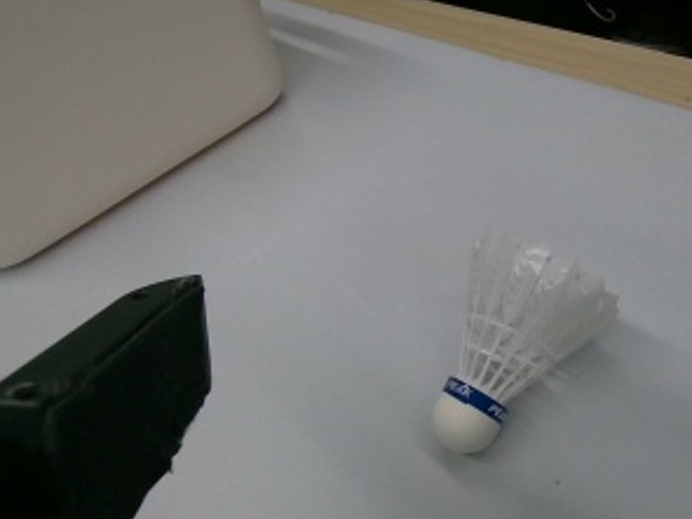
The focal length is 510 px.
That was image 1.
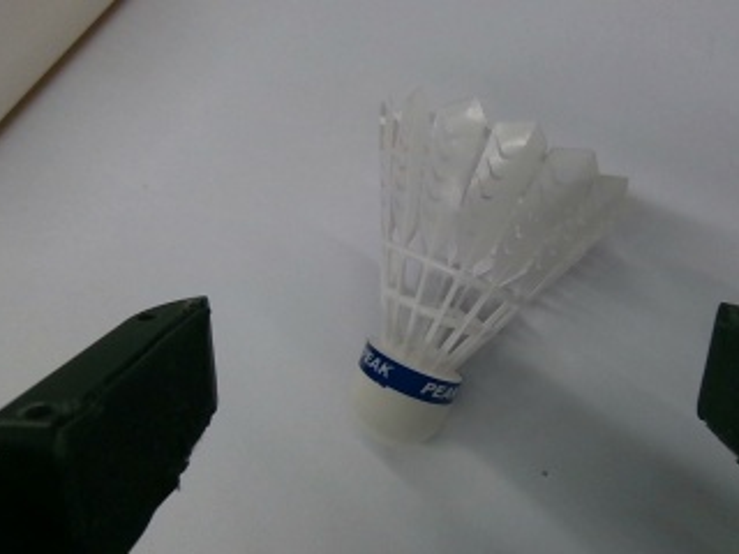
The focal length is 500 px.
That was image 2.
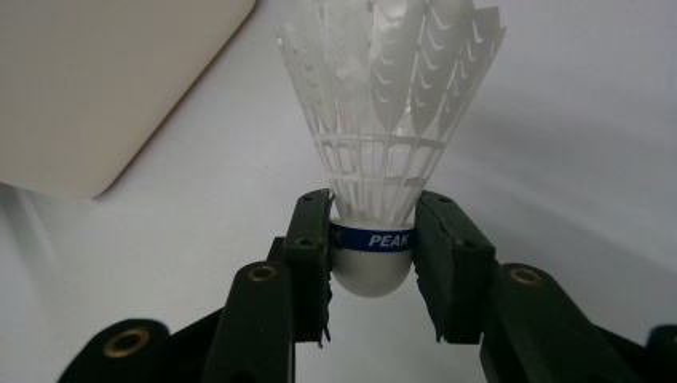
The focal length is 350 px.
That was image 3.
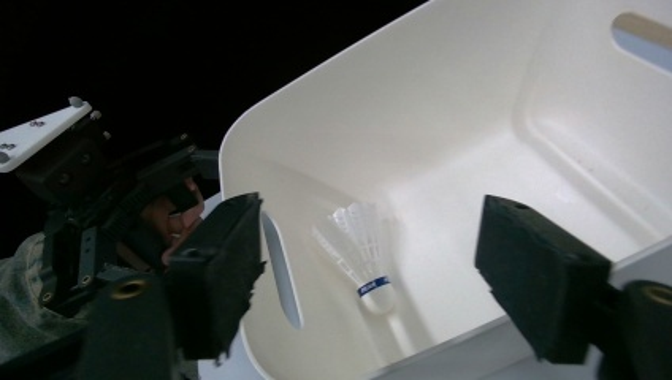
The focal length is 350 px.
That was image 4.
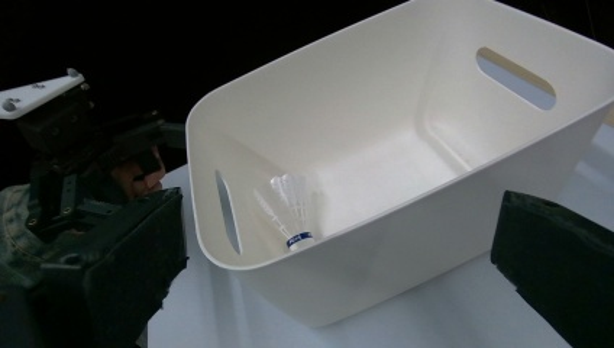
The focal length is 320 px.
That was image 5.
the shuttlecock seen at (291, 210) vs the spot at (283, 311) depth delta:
9.7 cm.
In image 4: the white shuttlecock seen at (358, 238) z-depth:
27.6 cm.
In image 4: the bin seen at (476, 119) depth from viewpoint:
30.0 cm.
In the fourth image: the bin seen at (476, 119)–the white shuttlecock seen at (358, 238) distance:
14.7 cm.
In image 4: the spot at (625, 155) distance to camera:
24.9 cm.
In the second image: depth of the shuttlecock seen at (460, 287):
11.0 cm.
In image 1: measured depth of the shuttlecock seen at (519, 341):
17.9 cm.
